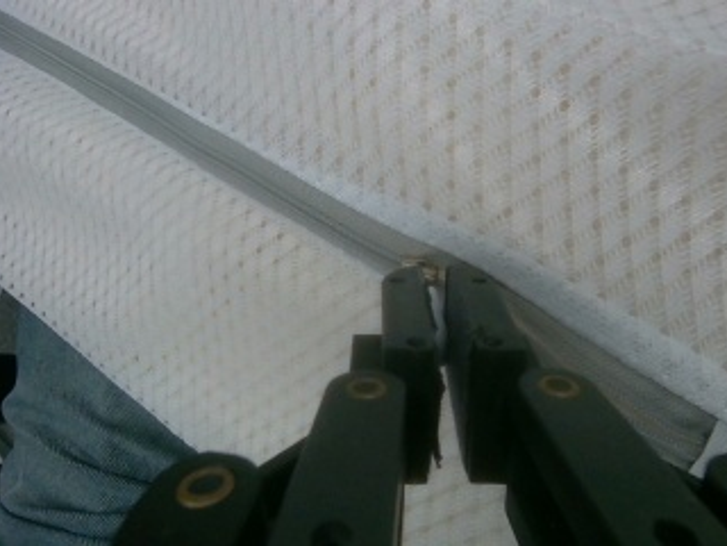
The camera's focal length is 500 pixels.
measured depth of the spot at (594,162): 12.6 centimetres.
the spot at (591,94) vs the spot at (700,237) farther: The spot at (591,94).
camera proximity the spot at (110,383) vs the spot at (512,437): The spot at (512,437).
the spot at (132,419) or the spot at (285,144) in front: The spot at (285,144).
